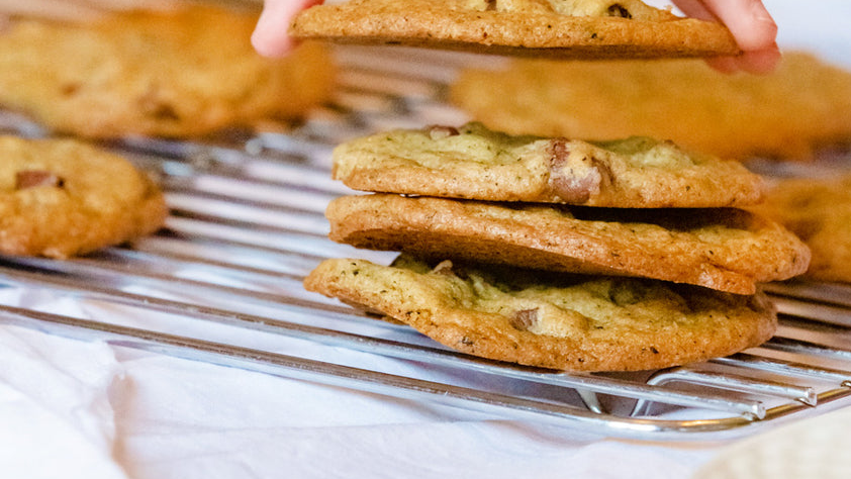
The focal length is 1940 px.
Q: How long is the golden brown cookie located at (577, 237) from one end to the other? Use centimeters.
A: 8.3
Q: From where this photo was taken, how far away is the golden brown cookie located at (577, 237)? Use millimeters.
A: 328
